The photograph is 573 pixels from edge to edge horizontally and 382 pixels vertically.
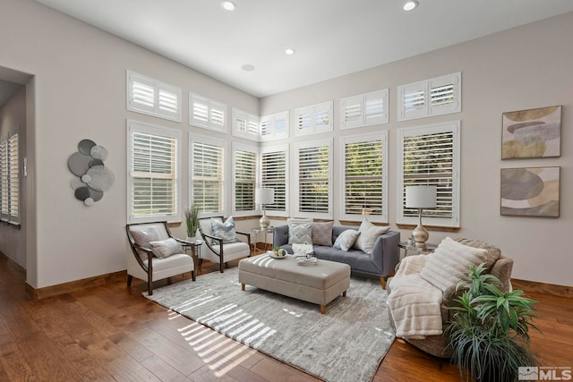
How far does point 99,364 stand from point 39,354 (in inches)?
23.6

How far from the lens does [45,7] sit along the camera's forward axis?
3.59 metres

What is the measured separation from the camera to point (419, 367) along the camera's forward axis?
7.15 feet

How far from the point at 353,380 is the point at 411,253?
8.56 ft

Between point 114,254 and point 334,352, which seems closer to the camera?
point 334,352

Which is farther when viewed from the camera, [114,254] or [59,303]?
[114,254]

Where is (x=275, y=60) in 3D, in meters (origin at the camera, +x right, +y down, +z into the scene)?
(-0.20, -2.38, 5.01)

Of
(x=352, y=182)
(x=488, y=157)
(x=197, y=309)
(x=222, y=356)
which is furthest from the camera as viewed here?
(x=352, y=182)

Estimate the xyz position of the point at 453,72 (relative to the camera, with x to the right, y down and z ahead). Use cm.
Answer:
(272, -194, 448)

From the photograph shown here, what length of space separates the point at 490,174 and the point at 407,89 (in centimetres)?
196

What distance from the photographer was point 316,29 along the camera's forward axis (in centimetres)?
403

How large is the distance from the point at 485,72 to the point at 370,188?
2511 mm

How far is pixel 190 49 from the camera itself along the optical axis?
15.3 feet

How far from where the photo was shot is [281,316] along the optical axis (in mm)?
3045

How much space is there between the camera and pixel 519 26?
397cm

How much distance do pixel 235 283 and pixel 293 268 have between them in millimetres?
1213

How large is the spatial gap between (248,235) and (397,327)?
3.46 meters

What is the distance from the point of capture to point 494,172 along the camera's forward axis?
413 cm

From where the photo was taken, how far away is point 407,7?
11.6 feet

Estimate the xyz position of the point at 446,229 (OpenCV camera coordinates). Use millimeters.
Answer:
(2610, 629, 4492)

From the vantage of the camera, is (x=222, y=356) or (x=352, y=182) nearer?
(x=222, y=356)

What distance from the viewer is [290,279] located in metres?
3.34

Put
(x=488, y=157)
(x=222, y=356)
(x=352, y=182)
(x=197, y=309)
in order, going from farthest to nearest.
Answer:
(x=352, y=182), (x=488, y=157), (x=197, y=309), (x=222, y=356)
